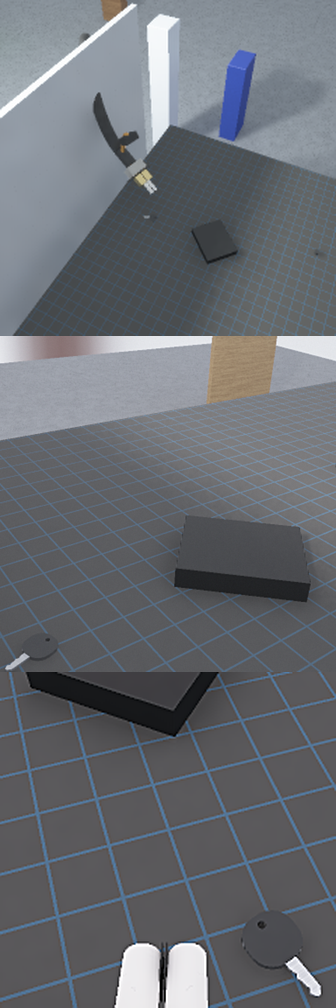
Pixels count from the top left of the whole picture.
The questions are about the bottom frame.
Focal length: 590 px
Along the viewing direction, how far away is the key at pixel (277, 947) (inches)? It's 10.6 in away.
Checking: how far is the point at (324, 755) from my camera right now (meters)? About 0.336 m.
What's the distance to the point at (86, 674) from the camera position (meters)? Depth: 0.350 m.
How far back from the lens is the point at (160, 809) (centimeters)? Maybe 32.1 cm.
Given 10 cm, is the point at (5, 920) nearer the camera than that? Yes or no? No
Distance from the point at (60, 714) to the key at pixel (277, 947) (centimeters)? Approximately 19.6 cm.
